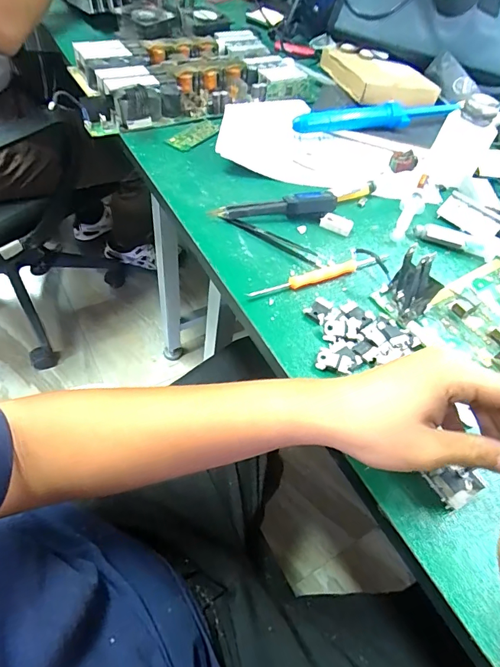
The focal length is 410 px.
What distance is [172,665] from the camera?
31.5 centimetres

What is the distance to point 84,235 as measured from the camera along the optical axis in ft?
4.78

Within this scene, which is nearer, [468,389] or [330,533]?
[468,389]

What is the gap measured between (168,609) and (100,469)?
0.16m

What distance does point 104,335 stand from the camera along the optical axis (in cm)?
127.7

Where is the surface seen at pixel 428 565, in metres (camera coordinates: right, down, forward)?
(0.117, 0.152, 0.267)

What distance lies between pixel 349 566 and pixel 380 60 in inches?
41.45

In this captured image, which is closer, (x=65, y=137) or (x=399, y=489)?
(x=399, y=489)

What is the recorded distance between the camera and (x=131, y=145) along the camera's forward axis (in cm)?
52.3

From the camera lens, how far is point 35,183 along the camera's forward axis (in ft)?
2.94

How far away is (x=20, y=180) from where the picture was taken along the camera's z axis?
88.4 cm

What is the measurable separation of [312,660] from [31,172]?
974 mm

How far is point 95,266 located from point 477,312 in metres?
1.21

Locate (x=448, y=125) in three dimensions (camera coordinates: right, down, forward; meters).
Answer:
(0.259, -0.272, 0.534)

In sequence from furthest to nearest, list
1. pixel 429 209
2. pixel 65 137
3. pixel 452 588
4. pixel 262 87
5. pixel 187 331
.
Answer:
pixel 187 331 > pixel 65 137 > pixel 262 87 > pixel 429 209 > pixel 452 588

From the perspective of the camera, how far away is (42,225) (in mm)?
935

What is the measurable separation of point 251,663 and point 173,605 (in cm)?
9.1

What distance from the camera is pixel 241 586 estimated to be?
0.41 metres

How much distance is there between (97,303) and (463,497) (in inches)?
49.90

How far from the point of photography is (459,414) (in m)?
0.29

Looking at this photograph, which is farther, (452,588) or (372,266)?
(372,266)

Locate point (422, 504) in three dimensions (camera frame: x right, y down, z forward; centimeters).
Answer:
(12.4, 12.2, 29.3)

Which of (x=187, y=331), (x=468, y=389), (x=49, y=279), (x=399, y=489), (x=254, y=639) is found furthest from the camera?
(x=49, y=279)
